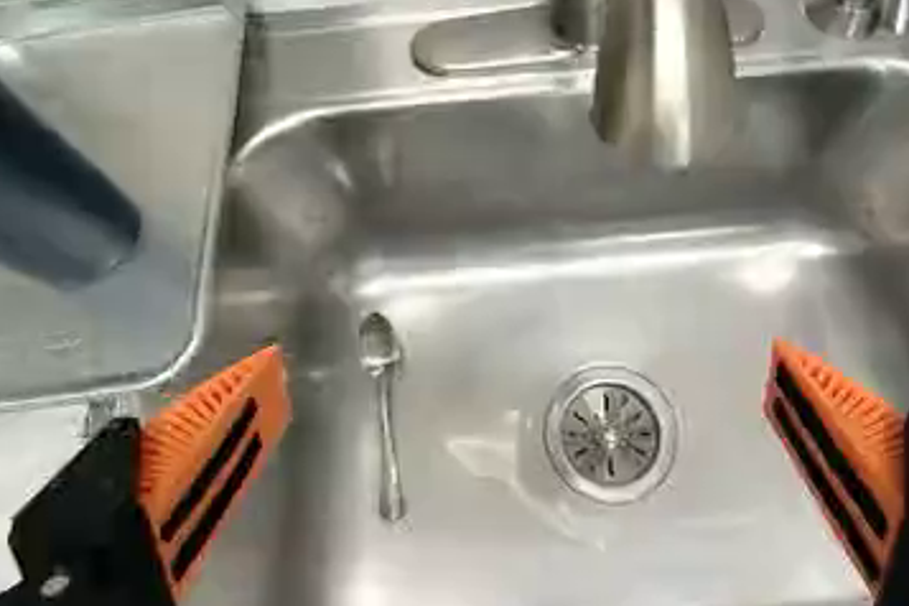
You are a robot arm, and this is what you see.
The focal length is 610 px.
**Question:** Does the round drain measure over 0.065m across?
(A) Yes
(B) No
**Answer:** (A)

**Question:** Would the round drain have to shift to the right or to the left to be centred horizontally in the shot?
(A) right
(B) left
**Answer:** (B)

